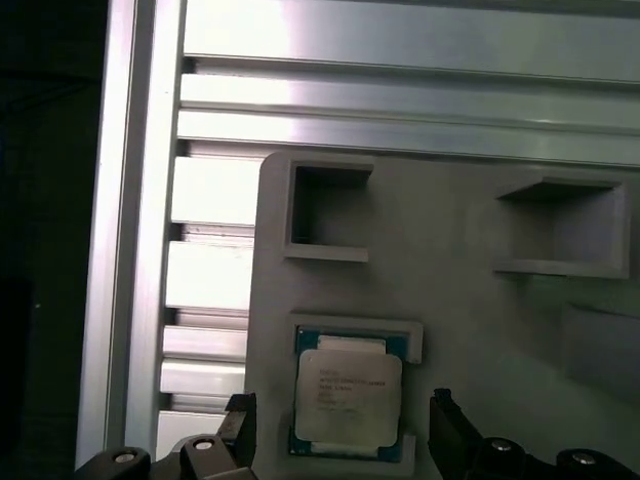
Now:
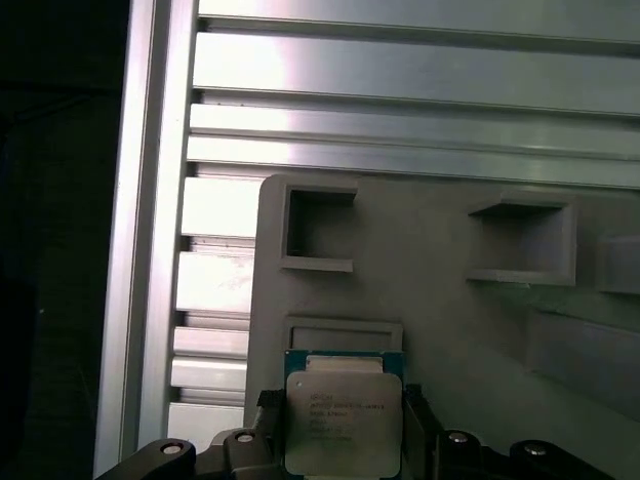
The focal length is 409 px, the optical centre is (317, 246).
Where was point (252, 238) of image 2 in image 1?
[252, 226]
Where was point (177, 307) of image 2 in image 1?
[167, 303]
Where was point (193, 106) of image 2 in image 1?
[184, 76]
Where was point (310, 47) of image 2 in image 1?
[316, 9]
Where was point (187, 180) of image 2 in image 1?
[177, 159]
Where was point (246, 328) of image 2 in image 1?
[245, 327]
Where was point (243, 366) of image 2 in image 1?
[241, 370]
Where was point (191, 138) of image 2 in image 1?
[182, 113]
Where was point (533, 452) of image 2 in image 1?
on the gripper
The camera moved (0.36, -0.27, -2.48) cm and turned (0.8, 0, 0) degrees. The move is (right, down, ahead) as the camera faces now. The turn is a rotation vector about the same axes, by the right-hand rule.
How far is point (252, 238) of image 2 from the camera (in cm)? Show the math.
Same point in image 1: (252, 226)
Lens distortion: small
Without the rotation = (252, 226) rotated by (-0.8, 0, 0) degrees = (252, 232)
Parallax in y = 232 - 238 = -6 px, too small to triangulate
Estimated depth ~ 21.7 cm
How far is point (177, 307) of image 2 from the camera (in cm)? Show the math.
Same point in image 1: (167, 303)
Lens distortion: small
Without the rotation = (167, 303) rotated by (-0.8, 0, 0) degrees = (167, 309)
Parallax in x = 167 - 177 = -10 px
Pixels from centre = 167 - 317 = -150 px
Depth = (focal length * move right - pixels from centre * move ahead) / parallax = (409 * 0.36 - (-150) * (-2.48)) / (-10) = (147.24 - 372) / (-10) = -224.76 / (-10) = 22.5 cm
